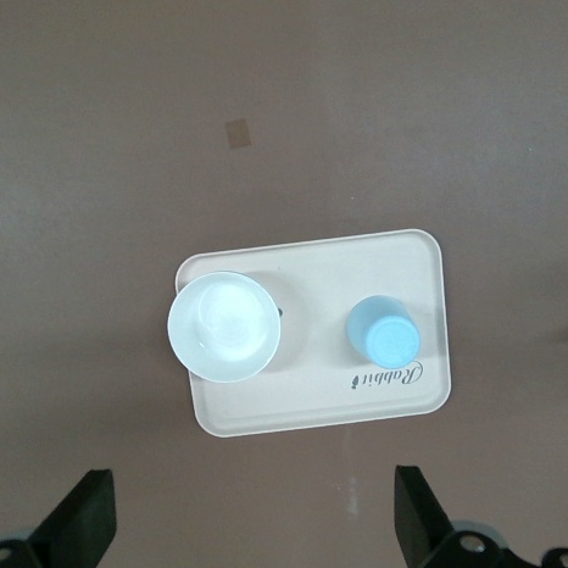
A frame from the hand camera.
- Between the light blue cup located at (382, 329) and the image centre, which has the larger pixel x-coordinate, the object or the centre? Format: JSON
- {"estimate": "the object"}
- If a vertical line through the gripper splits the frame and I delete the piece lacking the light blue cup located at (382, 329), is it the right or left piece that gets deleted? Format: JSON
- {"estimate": "left"}
